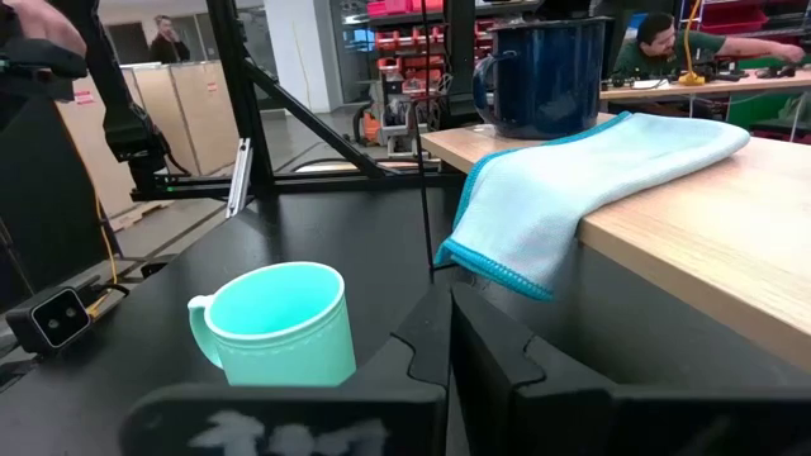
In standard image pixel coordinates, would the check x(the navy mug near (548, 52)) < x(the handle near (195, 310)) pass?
no
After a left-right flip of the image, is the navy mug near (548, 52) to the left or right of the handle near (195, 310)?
left
